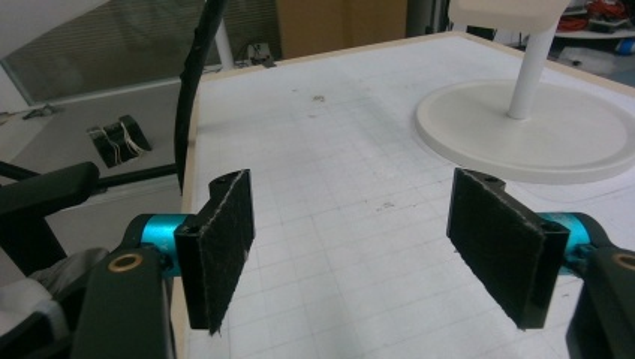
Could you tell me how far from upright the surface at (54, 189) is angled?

82 degrees

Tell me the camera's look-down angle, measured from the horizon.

37 degrees

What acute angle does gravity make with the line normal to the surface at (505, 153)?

1 degree

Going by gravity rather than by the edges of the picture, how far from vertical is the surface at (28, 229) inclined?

2 degrees

